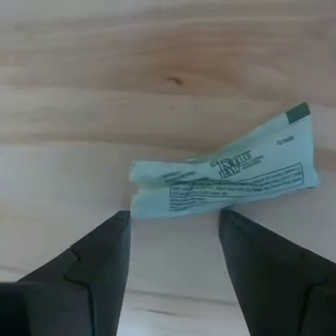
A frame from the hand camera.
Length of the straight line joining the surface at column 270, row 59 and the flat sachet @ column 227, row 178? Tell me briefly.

roughly 3.6 centimetres

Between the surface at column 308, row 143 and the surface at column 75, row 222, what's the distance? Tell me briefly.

Straight line: 7.9 centimetres.

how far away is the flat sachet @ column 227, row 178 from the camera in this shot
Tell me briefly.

Approximately 9.4 centimetres.

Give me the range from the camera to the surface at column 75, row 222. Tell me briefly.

I'd estimate 10.4 centimetres.

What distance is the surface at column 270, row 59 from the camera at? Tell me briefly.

8.6 centimetres or so.

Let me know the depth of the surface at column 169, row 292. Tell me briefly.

11.3 centimetres.

